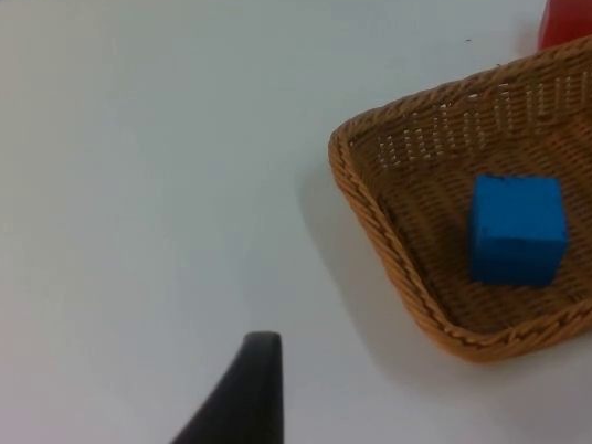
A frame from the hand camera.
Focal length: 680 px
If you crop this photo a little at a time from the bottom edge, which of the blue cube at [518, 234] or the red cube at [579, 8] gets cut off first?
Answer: The blue cube
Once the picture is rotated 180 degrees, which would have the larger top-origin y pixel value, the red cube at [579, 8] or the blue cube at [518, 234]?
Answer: The red cube
